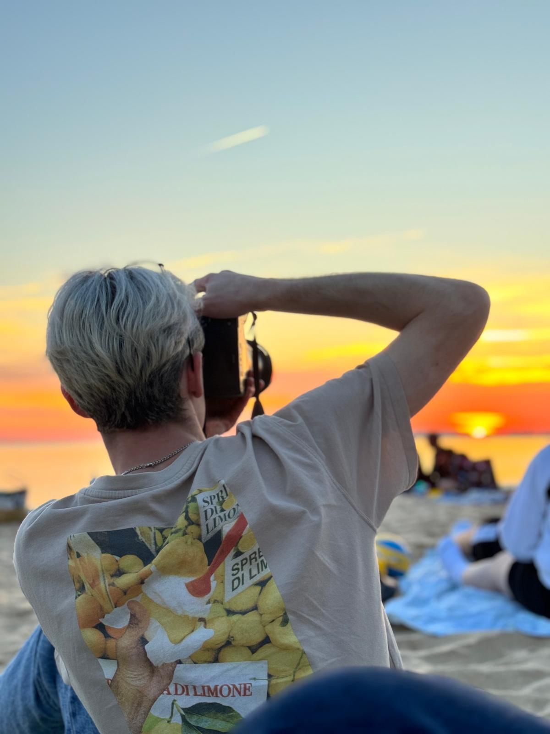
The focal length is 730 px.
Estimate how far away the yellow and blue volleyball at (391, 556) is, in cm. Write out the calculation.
Endpoints: (394, 535), (394, 578)
Physical size ≈ 28.2 cm
Apparent size = 578 - 535 = 43 px
Distance from the camera = focal length * physical size / apparent size = 730 * 28.2 / 43 = 478.7 cm
